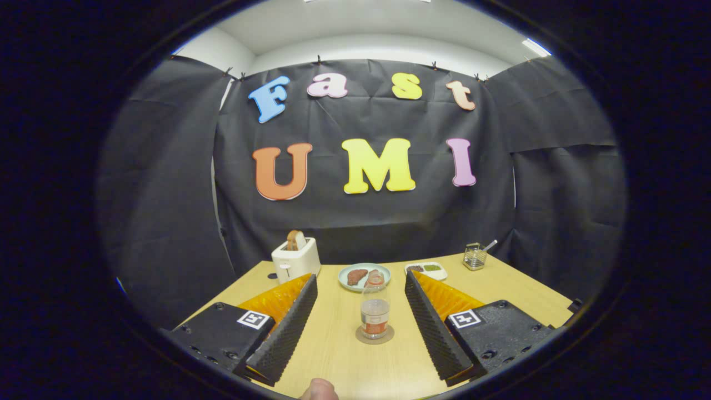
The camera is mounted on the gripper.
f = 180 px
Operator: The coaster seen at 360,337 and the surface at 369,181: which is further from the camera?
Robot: surface at 369,181
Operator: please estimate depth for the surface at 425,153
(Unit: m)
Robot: 0.852
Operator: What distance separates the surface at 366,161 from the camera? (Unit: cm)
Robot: 82.8
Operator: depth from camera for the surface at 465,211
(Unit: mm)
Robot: 882
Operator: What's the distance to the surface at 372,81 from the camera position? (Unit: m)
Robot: 0.806
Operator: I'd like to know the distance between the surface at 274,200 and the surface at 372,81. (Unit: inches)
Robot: 36.3
